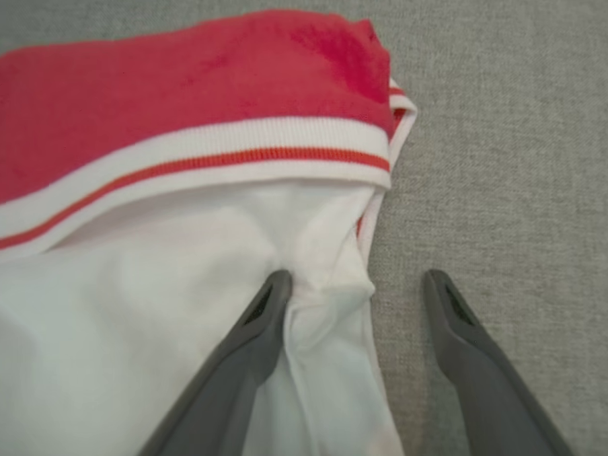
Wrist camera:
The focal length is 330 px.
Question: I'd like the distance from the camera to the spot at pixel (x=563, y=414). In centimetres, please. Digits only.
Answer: 7.7

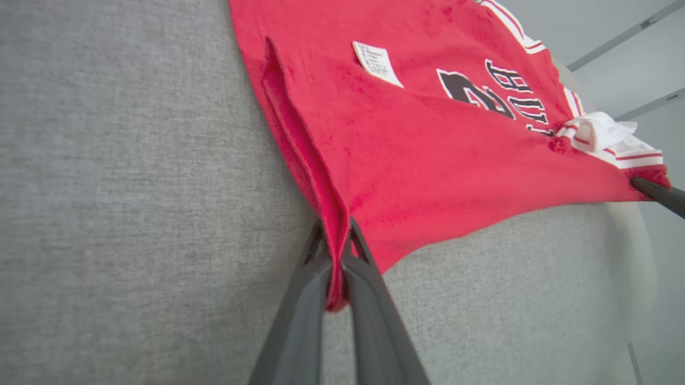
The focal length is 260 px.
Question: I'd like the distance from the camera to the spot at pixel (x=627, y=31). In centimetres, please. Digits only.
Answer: 81.3

